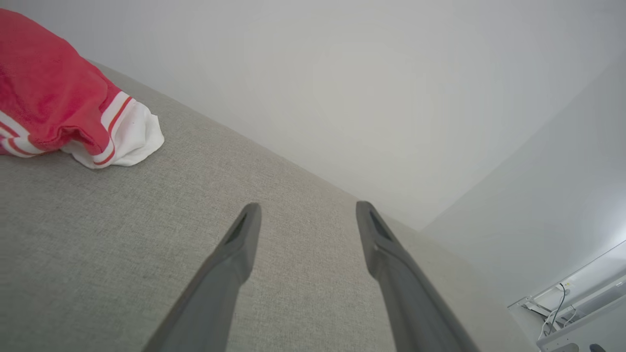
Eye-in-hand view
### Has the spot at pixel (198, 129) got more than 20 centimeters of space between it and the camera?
Yes

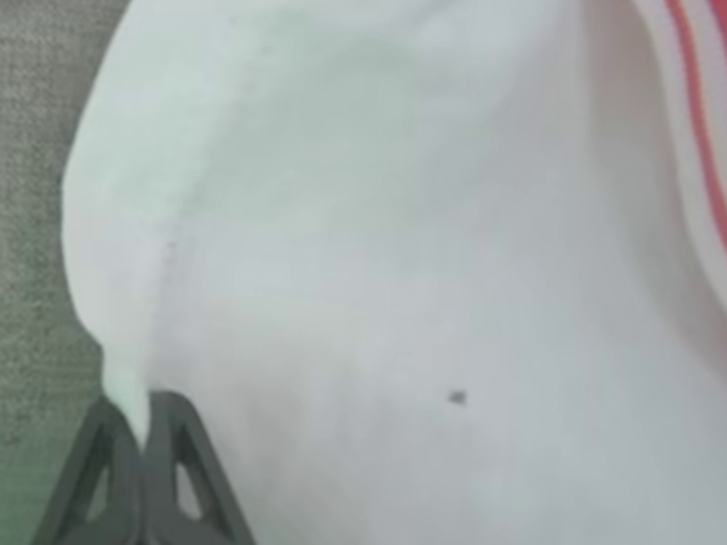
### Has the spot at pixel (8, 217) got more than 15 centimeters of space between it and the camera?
No

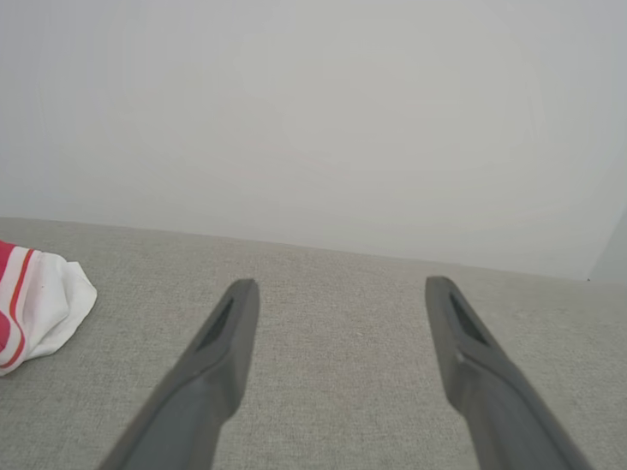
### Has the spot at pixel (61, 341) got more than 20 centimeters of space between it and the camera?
Yes

